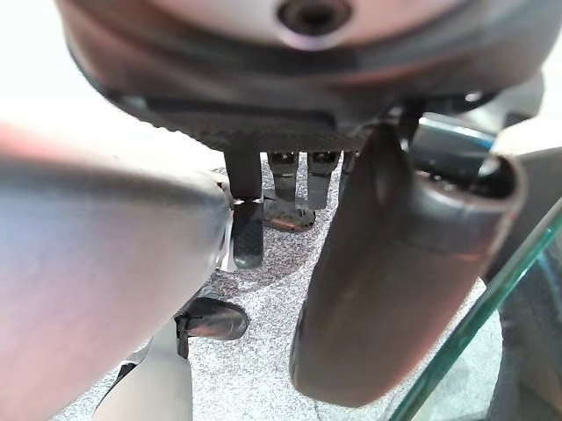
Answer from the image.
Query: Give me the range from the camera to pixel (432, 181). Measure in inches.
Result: 2.1 inches or so.
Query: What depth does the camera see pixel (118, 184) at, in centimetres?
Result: About 6.7 centimetres from the camera.
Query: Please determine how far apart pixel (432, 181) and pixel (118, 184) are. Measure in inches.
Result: About 2.9 inches, straight-line.
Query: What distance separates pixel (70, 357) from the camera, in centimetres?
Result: It's roughly 6.2 centimetres from the lens.
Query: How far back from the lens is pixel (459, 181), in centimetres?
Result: About 5.4 centimetres.
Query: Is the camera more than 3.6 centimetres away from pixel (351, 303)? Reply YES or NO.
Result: YES
